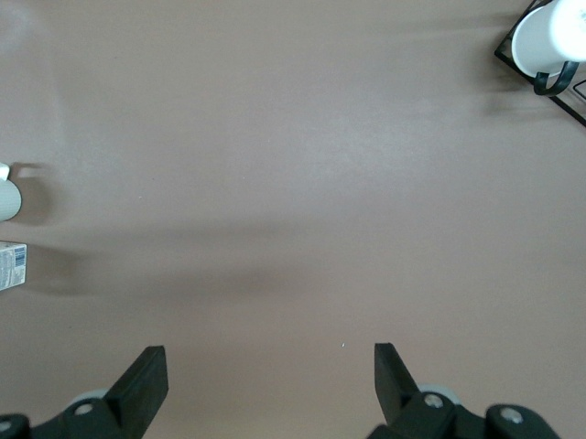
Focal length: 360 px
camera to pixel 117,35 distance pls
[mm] about 575 millimeters
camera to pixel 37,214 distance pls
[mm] about 615 millimeters
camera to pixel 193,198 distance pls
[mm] about 606 millimeters
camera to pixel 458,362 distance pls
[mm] about 630 millimeters
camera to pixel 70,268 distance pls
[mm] about 627 millimeters
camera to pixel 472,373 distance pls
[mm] about 632 millimeters
